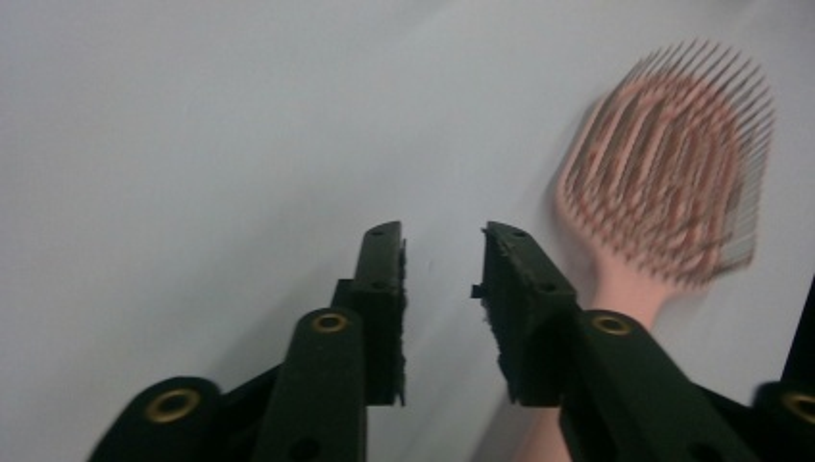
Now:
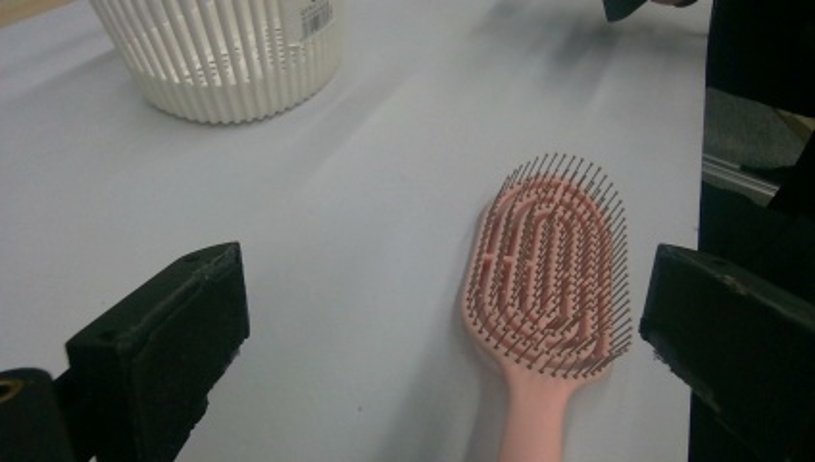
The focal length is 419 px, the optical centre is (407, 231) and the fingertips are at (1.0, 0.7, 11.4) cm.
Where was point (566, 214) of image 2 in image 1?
[695, 119]
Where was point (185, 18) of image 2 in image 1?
out of view
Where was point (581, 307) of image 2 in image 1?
[693, 218]
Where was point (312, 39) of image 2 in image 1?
out of view
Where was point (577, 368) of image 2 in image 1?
[678, 277]
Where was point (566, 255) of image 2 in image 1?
[686, 163]
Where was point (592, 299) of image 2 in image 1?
[707, 214]
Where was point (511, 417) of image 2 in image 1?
[597, 304]
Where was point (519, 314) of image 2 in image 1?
[621, 211]
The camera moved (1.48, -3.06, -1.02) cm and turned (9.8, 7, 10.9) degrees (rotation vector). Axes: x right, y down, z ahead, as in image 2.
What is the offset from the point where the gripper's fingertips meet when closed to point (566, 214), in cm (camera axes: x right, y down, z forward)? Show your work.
In image 1: (695, 119)
Lens distortion: small
With the camera's turn undone = (695, 119) rotated by (-9.8, -7, -10.9) degrees = (600, 156)
Parallax in y = 156 − 214 = -58 px
Pixels from centre = 156 − 231 = -75 px
Depth = (focal length × move down − pixels from centre × move ahead) ÷ parallax = (419 × (-3.06) − (-75) × (-1.02)) ÷ (-58) = (-1282.14 − 76.5) ÷ (-58) = -1358.64 ÷ (-58) = 23.4 cm
Right of the camera = (x − centre x) × depth ÷ focal length = (566 − 407) × 23.4 ÷ 419 = 8.9 cm
Down from the camera = (y − centre y) × depth ÷ focal length = (214 − 231) × 23.4 ÷ 419 = -0.9 cm
From the fingertips = (right, down, depth) − fingertips = (8.9, -0.9, 23.4) − (1.0, 0.7, 11.4) = (7.9, -1.6, 12.0) cm
Is that point where the fingertips would close? no
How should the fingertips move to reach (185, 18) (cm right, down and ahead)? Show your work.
In image 1: out of view, so can't triangulate
Depth ≈ 20.8 cm
Right of the camera ≈ -11.2 cm
Down from the camera ≈ -10.7 cm
From the fingertips = (right, down, depth) − fingertips = (-11.2, -10.7, 20.8) − (1.0, 0.7, 11.4) = (-12.2, -11.4, 9.4) cm
Is that point where the fingertips would close? no
